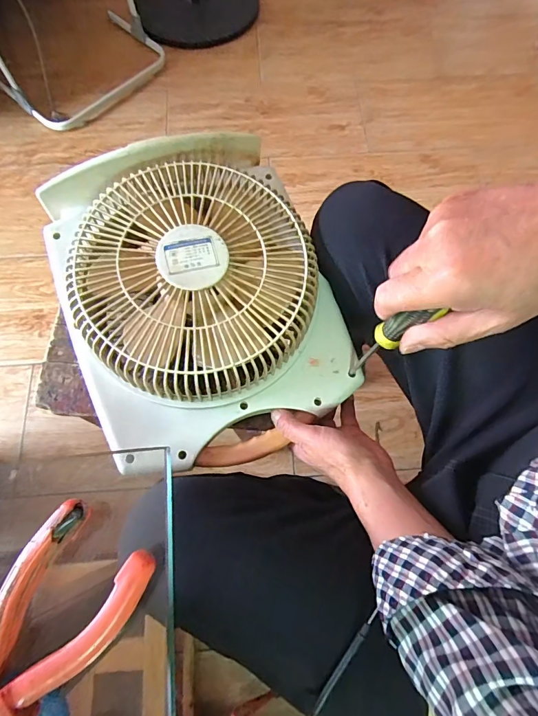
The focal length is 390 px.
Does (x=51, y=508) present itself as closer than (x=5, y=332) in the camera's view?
Yes

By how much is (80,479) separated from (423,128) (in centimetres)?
124.2

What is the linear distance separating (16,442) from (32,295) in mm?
345

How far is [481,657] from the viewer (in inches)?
9.21

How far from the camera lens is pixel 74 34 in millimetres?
1200

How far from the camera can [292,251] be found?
16.32 inches

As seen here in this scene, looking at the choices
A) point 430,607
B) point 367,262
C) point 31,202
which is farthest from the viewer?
point 31,202

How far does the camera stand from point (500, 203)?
0.740ft

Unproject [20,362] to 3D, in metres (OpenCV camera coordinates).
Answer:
(-0.561, 0.010, 0.874)

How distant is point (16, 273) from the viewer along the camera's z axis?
3.120ft

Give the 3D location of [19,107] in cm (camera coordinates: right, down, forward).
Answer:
(-71.1, -71.5, 110.5)

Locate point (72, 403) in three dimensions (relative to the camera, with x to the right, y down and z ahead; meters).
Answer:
(-0.252, 0.059, 0.499)

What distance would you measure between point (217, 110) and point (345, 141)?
1.244ft

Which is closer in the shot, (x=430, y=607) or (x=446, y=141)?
(x=430, y=607)

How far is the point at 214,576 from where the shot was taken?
30.7 cm

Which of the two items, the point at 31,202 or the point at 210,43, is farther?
the point at 210,43

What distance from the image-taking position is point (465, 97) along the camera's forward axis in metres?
1.116

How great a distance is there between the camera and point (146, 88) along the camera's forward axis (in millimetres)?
1143

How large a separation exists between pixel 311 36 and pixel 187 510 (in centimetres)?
145.5

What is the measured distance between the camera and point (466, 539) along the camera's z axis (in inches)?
13.06

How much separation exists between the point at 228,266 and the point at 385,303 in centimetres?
19.4

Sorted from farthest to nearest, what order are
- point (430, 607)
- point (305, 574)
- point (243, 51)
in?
point (243, 51), point (305, 574), point (430, 607)

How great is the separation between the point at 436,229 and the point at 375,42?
52.96 inches
